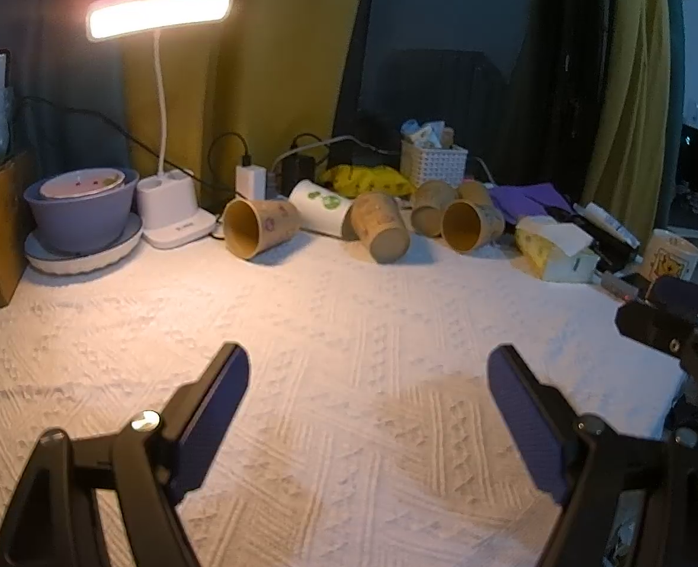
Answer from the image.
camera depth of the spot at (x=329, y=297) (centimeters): 37.5
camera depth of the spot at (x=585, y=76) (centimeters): 84.2
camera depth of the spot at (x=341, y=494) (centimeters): 18.9
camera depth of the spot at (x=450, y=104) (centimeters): 78.3
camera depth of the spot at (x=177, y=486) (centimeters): 6.6
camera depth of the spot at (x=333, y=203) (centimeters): 48.0
